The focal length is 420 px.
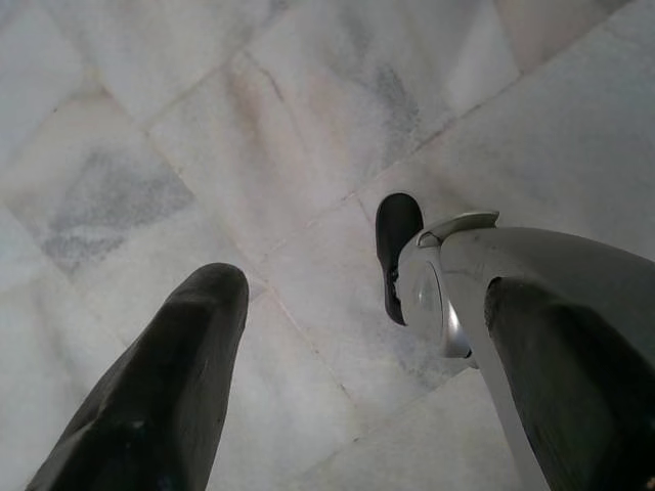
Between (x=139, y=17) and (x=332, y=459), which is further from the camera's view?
(x=332, y=459)

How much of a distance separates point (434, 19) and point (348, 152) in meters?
0.225

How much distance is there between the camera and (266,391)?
2.198ft

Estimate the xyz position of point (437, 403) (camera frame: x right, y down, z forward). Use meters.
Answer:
(0.165, 0.249, 0.669)

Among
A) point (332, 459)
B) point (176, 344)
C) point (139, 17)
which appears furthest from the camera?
point (332, 459)

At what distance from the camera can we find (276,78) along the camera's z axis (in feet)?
2.011

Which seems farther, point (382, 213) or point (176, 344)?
point (382, 213)

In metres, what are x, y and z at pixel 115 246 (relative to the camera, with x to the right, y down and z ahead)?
(-0.343, -0.003, 0.649)

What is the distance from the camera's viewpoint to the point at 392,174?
62.5cm

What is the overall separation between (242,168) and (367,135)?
195 mm

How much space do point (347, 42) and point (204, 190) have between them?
0.305m

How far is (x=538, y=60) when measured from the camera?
0.604 m

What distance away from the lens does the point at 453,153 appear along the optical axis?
2.029ft

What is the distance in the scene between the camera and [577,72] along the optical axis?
0.606m

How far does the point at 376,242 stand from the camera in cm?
63.3

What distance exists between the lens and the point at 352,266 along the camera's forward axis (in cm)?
64.3

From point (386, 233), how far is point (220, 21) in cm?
39.3
